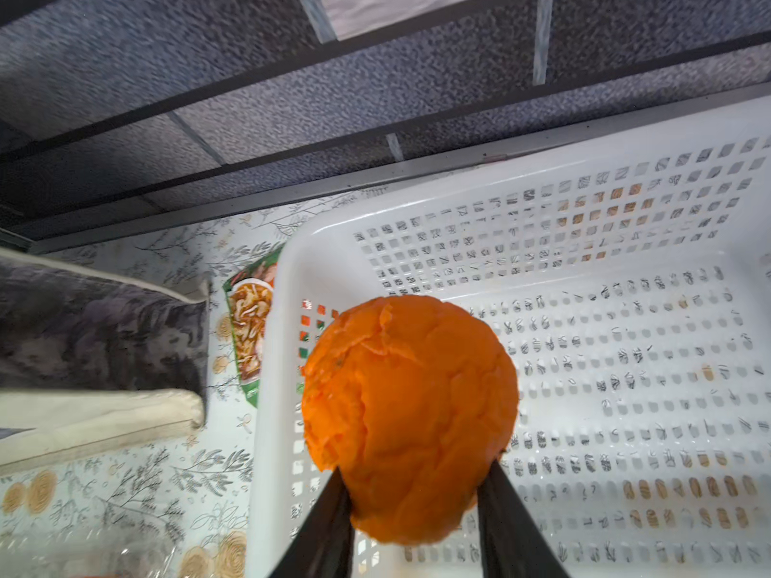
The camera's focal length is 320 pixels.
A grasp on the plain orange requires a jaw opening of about 2.3 in.
